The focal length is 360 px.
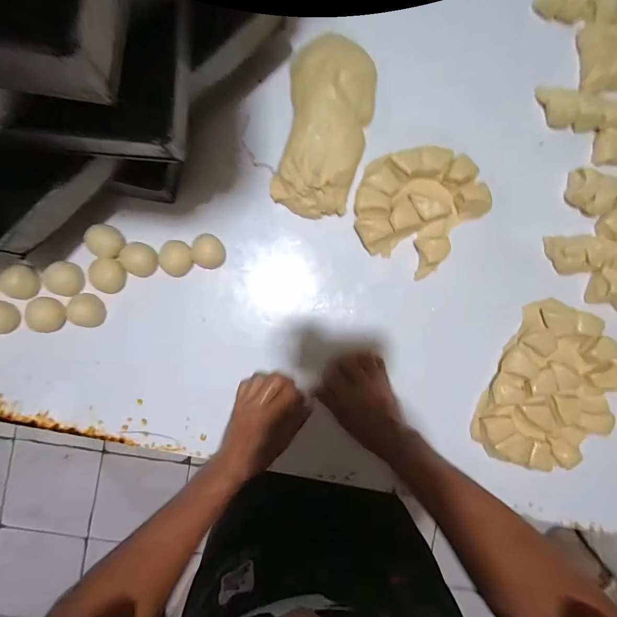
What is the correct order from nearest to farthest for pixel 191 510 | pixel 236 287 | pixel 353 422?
pixel 191 510, pixel 353 422, pixel 236 287

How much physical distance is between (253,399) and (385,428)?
0.564 feet

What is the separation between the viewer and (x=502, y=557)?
33.7 cm

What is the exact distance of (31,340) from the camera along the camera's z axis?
483 millimetres

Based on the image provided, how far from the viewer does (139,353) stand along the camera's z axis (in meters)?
0.51

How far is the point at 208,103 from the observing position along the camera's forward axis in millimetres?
498

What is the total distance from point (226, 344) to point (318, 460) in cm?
21.7

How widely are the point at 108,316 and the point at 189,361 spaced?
0.13m

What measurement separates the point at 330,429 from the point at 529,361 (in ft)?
0.99

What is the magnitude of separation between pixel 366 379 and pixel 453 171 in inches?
12.32

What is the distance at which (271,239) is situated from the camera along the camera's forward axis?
519 mm

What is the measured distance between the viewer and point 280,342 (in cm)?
52.3

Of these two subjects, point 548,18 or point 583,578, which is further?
point 548,18

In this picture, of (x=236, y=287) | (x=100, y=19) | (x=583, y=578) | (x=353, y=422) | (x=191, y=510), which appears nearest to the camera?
(x=100, y=19)

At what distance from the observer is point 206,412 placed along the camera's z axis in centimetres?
51.2

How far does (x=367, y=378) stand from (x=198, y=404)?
243mm

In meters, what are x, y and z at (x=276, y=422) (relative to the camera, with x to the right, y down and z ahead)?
(-0.042, 0.149, 0.469)

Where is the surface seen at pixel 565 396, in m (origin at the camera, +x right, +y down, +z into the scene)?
(0.369, 0.126, 0.513)

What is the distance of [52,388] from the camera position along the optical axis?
1.596ft

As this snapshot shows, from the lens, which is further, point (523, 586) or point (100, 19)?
point (523, 586)

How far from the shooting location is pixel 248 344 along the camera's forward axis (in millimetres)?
523

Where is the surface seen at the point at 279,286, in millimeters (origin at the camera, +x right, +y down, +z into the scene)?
(-42, -32, 521)

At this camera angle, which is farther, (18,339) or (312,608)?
(18,339)
